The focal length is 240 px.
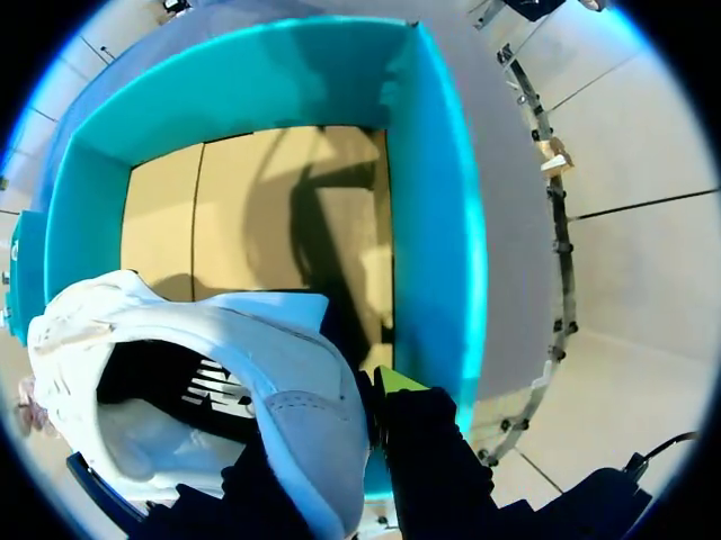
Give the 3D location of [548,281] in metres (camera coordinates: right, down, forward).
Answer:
(0.255, 0.009, 0.246)

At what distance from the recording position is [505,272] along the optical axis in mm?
240

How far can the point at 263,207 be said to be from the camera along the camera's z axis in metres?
0.22

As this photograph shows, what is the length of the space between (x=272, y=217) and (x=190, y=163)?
0.451 feet

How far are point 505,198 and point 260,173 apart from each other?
0.28m

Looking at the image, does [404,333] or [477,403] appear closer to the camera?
[404,333]

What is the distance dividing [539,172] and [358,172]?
0.864 feet

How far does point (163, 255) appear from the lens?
20.6 cm

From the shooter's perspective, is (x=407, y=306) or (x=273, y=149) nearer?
(x=407, y=306)

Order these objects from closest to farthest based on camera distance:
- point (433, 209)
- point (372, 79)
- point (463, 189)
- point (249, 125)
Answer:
1. point (463, 189)
2. point (433, 209)
3. point (372, 79)
4. point (249, 125)

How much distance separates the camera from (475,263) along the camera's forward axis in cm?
9.0

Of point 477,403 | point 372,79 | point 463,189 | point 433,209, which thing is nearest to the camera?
point 463,189

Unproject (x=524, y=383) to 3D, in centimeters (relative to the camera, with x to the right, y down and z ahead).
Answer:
(23.0, 15.0, 24.7)

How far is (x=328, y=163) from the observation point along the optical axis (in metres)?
0.22

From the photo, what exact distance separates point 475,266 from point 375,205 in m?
0.15

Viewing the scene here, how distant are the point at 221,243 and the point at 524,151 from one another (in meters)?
0.40

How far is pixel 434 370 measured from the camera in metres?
0.13

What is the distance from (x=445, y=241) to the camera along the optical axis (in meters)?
0.11

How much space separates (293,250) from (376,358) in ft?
0.43

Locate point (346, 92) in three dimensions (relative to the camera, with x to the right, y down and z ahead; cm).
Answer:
(-1.1, -16.2, 16.6)

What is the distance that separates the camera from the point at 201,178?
0.21m

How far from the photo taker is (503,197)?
0.24 meters

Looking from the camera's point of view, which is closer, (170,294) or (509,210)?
(170,294)
